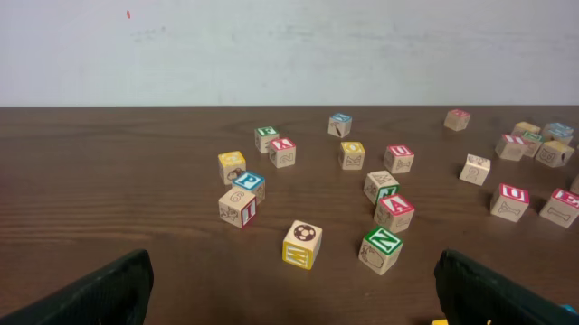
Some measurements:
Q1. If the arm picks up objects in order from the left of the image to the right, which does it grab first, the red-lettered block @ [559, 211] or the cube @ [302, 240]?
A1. the cube

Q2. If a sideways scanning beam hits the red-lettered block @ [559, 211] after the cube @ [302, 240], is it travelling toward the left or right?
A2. right

